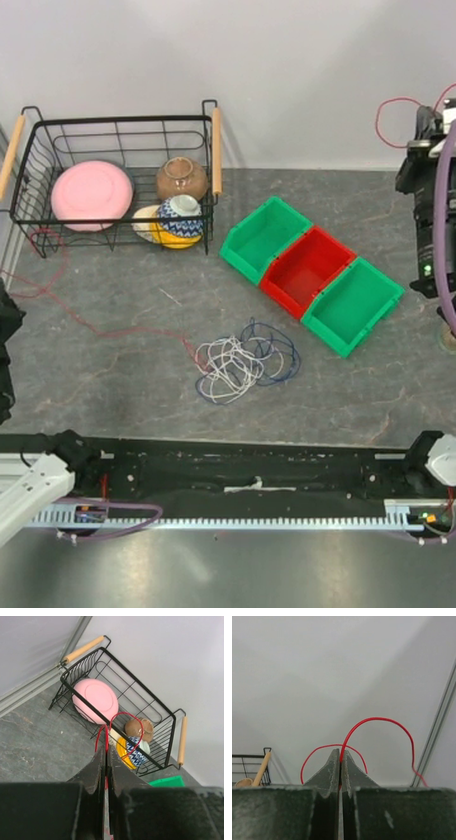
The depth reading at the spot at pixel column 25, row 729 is 52.8 cm.
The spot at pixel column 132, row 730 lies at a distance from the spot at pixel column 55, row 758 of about 31.6 cm.
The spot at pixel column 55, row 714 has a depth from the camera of 61.5 cm.
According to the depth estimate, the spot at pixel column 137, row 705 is 81.7 cm from the camera.
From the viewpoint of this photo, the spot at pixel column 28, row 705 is 57.1 cm away.
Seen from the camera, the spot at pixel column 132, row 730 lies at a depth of 71.9 cm.
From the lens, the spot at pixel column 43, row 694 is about 62.7 cm away.
